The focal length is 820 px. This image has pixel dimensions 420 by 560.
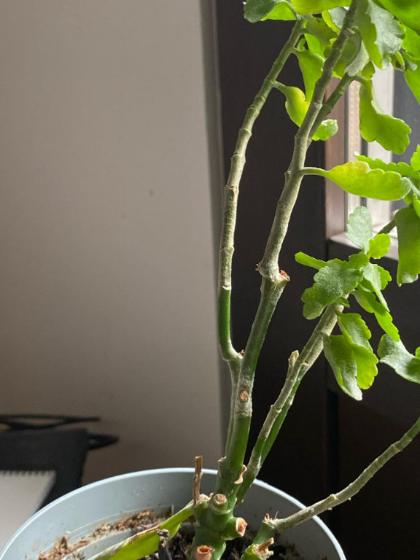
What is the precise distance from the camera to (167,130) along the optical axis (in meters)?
0.84

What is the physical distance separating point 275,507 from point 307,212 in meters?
0.29

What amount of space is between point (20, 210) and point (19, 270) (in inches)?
3.5

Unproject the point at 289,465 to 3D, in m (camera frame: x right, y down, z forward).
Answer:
(0.08, 0.19, 0.85)

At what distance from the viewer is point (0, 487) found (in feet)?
2.81

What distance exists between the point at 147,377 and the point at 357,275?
0.64m

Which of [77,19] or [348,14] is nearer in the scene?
[348,14]

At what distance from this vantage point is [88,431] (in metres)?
1.03

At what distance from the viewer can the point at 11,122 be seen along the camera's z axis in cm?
104

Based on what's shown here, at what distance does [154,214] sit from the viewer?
35.1 inches

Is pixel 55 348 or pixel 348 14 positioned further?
pixel 55 348

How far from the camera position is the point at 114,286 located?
0.99 meters

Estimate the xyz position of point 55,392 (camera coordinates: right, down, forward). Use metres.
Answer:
(-0.21, 0.15, 1.13)

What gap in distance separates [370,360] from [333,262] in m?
0.05

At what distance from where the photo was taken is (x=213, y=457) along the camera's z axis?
931 mm

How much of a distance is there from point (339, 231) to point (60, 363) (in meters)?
0.52

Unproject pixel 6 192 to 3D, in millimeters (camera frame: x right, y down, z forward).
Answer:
(-264, -116, 1100)

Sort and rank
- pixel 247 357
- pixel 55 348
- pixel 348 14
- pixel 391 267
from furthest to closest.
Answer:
pixel 55 348 > pixel 391 267 > pixel 247 357 > pixel 348 14

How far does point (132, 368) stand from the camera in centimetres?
100

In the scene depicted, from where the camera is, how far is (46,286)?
1097 mm

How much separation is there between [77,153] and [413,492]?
53cm

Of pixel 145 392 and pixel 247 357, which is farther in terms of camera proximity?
pixel 145 392

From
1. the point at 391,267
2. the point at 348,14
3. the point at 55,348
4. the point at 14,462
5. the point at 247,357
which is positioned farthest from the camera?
the point at 55,348
